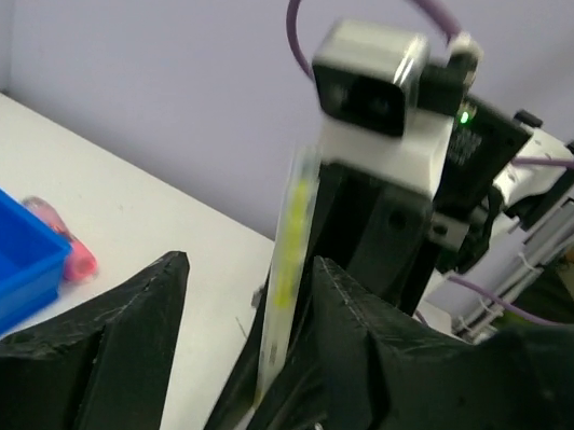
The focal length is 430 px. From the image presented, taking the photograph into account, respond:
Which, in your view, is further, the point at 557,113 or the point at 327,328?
the point at 557,113

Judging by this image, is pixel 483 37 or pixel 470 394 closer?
pixel 470 394

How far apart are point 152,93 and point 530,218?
615mm

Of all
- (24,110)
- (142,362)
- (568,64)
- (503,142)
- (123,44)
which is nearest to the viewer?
(142,362)

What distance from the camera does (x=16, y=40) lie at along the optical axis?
75.7 centimetres

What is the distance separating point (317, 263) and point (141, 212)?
0.60 meters

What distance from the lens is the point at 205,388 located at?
48.7cm

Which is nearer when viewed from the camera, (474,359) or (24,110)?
(474,359)

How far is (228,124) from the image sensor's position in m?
0.74

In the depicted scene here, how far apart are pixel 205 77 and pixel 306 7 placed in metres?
0.20

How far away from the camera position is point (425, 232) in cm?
17.4

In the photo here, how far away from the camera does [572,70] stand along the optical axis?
1.932ft

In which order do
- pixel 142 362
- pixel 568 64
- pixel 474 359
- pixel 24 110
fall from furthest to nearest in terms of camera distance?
pixel 24 110, pixel 568 64, pixel 142 362, pixel 474 359

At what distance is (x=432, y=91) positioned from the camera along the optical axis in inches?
6.63

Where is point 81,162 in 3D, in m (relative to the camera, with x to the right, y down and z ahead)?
(-0.357, -0.092, 0.716)

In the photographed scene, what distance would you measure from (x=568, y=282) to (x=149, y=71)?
372.9 centimetres

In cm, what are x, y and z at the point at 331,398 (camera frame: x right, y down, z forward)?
(1.1, 4.6, 10.6)

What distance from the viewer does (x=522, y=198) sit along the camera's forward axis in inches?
18.77

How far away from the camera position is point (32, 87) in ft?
2.61

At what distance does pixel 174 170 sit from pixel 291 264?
0.71 meters

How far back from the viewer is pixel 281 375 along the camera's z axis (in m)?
0.16

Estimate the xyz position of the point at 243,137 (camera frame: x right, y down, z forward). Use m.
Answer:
(-0.077, -0.136, 0.742)
